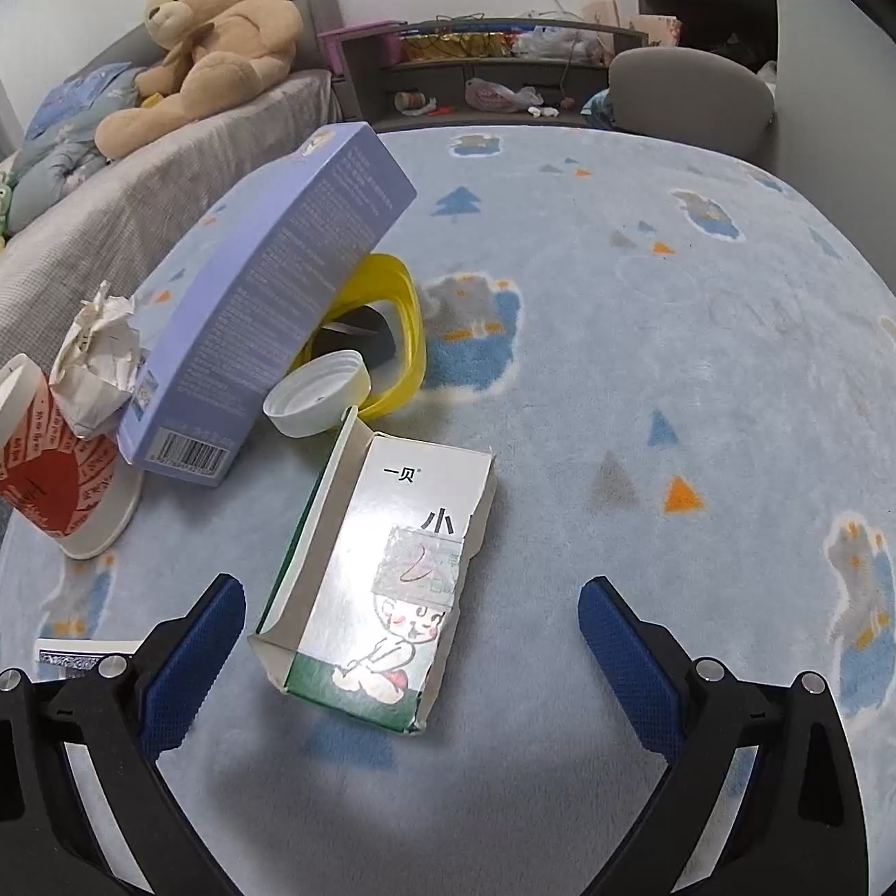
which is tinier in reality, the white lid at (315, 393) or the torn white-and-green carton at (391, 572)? white lid
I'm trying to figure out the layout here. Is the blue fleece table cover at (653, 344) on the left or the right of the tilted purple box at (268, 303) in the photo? right
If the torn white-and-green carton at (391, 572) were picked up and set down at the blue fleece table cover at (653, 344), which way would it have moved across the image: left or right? right
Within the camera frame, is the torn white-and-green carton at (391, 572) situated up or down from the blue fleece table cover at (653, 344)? down
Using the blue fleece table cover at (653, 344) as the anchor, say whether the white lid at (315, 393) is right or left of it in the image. left
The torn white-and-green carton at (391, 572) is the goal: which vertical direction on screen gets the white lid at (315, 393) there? down
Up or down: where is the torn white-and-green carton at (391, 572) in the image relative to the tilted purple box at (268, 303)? down
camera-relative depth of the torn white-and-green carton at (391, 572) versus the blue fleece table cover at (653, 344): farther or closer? closer
